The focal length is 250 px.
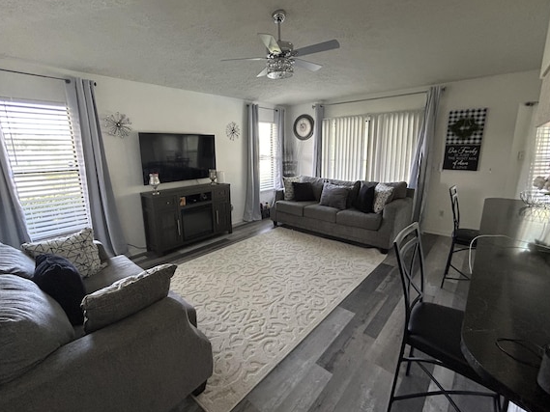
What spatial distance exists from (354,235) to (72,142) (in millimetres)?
3908

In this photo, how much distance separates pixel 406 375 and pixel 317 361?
22.0 inches

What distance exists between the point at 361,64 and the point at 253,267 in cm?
273

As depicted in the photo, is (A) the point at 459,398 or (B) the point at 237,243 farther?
(B) the point at 237,243

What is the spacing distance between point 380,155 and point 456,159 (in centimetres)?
116

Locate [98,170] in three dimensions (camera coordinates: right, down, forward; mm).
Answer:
(-2219, -451, 3057)

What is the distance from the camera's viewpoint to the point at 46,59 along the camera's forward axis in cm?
245

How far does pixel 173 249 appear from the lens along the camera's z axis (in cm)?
371

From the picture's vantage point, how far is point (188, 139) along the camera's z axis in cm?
395

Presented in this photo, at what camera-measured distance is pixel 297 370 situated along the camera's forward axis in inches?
67.6

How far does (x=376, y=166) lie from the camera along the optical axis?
4785 mm

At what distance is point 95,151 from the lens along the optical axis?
3.01 m

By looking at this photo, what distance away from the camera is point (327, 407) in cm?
147

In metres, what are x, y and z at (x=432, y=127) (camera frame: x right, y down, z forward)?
(2.42, -1.21, 3.93)

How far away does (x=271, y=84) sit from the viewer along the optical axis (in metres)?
3.72

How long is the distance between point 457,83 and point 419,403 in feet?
13.7

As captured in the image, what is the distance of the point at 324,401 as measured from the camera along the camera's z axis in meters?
1.50

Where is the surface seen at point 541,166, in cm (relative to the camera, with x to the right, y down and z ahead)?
(345, -52, 337)

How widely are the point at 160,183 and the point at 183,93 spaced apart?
1476 millimetres

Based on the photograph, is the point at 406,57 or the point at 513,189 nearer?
the point at 406,57

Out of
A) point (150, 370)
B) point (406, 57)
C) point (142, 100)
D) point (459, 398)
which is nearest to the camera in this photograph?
point (150, 370)

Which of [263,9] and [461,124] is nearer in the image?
[263,9]

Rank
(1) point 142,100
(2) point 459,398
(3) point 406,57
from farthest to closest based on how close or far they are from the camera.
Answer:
(1) point 142,100 > (3) point 406,57 > (2) point 459,398
